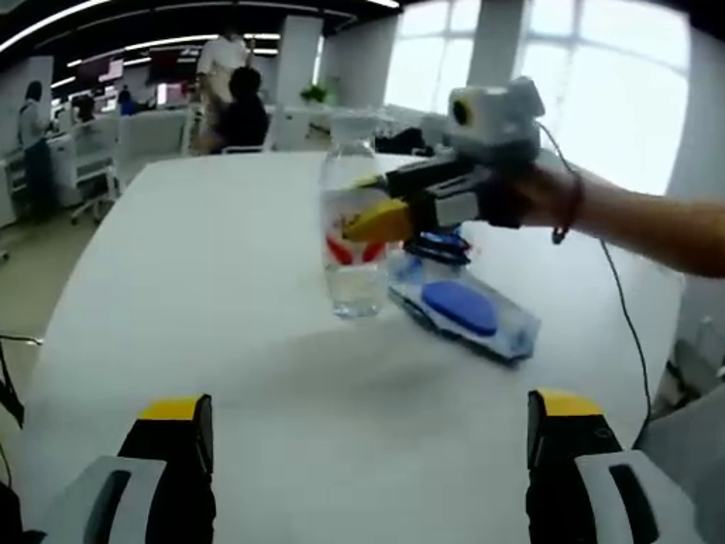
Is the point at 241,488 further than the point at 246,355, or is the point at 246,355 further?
the point at 246,355

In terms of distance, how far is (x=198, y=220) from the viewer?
48.2 centimetres

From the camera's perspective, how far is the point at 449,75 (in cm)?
297.6

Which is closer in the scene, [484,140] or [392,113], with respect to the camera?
[484,140]

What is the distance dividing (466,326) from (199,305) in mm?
314

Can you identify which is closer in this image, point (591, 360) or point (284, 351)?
point (284, 351)

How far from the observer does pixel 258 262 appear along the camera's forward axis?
0.40 metres

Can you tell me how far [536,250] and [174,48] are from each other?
11.529ft

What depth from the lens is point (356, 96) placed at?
15.741 feet

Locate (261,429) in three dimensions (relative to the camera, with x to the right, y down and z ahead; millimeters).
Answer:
(-80, 126, 206)

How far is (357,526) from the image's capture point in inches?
5.97

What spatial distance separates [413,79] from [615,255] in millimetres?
3847

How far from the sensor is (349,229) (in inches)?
8.31

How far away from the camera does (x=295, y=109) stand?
289.1 cm

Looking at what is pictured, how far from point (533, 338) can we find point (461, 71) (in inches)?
142.02

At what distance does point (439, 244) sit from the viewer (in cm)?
43.8

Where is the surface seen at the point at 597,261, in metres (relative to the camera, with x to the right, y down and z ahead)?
(0.635, -0.027, 0.628)

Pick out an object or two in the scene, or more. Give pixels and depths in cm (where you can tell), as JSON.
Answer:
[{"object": "white table", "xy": [247, 345], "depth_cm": 27.7}, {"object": "flat clear package", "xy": [463, 312]}]
